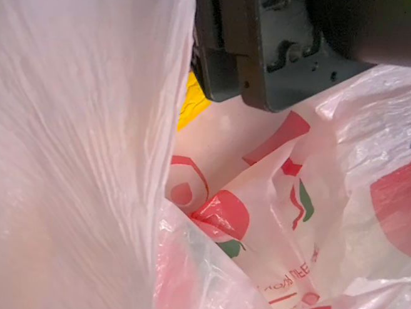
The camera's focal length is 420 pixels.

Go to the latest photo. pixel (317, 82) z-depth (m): 0.16
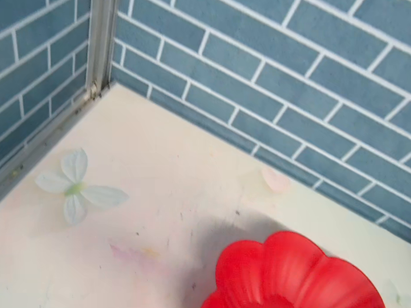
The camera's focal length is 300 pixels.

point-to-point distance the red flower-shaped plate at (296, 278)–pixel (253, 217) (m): 0.10
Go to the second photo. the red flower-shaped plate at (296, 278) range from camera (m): 0.39
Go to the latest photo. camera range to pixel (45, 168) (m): 0.37
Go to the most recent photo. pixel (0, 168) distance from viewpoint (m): 0.38
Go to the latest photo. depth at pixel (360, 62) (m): 0.45
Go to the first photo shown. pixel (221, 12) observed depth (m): 0.15
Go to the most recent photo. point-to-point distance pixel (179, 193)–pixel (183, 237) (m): 0.07
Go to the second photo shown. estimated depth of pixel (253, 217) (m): 0.46
